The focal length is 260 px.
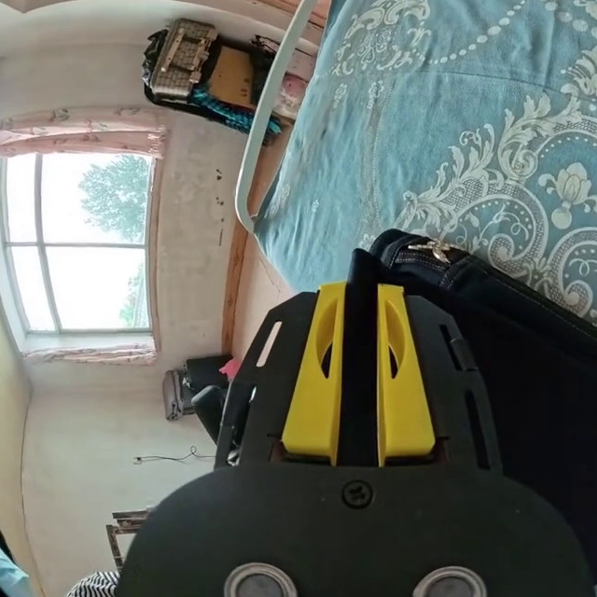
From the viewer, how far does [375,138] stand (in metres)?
0.377

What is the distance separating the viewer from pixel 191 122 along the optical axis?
2.238 meters

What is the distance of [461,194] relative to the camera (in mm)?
252

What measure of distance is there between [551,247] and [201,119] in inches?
117.75

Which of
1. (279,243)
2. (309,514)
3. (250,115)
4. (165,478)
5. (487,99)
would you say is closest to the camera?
(309,514)

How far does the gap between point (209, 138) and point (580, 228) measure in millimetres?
3019

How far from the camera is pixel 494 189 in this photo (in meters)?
0.213

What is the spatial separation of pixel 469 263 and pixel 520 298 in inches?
2.42

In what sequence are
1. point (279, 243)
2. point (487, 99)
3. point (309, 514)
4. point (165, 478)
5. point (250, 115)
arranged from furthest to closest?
point (165, 478) → point (250, 115) → point (279, 243) → point (487, 99) → point (309, 514)

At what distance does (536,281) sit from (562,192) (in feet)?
0.306

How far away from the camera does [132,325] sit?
3.517m

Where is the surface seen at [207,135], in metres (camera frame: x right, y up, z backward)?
(-1.018, 1.638, -2.374)

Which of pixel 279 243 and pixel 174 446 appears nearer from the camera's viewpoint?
pixel 279 243

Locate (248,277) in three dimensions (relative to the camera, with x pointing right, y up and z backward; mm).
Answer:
(-606, 249, -3162)

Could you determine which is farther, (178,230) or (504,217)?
(178,230)

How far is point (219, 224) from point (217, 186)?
46.0 cm

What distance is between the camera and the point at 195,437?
3.536m

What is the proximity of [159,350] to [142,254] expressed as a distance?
144.8 centimetres

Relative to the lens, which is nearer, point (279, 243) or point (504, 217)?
point (504, 217)

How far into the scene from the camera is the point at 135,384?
3.759 metres

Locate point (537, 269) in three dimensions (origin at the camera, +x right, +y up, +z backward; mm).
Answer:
(226, 28, -179)

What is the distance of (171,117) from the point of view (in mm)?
2118

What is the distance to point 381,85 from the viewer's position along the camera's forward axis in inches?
14.00
